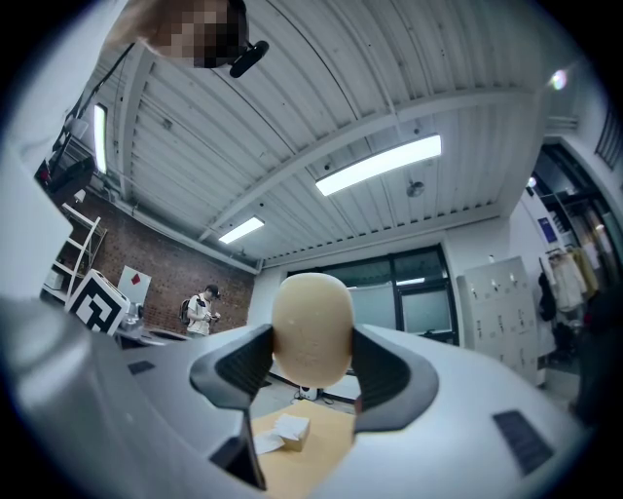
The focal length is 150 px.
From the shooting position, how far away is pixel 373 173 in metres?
1.15

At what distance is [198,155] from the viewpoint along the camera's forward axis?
1313 mm

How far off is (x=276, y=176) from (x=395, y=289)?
2480 mm

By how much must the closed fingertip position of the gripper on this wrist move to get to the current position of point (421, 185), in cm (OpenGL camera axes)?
(102.1, 70.3, -104.5)

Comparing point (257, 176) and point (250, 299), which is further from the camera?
point (250, 299)

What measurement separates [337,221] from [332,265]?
1244 millimetres

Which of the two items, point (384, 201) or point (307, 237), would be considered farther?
point (307, 237)

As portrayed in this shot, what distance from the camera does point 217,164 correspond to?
1463 mm

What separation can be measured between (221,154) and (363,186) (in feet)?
5.81

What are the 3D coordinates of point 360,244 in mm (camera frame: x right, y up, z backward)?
(838, 172, -2621)

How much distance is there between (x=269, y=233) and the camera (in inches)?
111.11

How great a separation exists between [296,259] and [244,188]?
6.425 feet

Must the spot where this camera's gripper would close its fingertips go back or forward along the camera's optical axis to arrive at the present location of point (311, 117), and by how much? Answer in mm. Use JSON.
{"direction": "forward", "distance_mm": 938}

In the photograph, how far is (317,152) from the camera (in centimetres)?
116.3

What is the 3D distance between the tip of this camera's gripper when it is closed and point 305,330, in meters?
0.03

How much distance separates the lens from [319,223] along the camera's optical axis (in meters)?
2.45

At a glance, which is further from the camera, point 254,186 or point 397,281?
point 397,281

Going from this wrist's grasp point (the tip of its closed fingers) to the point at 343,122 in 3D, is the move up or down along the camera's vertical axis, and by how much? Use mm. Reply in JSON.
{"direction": "up", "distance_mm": 1248}

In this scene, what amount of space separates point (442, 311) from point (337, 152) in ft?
8.74

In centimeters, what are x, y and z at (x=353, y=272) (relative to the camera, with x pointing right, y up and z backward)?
(80.3, -39.1, -296.2)

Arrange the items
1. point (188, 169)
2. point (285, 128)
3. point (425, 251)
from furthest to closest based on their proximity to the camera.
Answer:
1. point (425, 251)
2. point (188, 169)
3. point (285, 128)

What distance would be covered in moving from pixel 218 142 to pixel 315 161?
112.0 centimetres

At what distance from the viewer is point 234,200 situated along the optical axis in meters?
2.02

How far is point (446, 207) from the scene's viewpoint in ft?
5.80

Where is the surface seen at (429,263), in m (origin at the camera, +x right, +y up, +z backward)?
(2.031, -0.178, -2.209)

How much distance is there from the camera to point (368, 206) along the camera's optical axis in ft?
6.59

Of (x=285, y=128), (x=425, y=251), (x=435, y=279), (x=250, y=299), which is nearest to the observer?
(x=285, y=128)
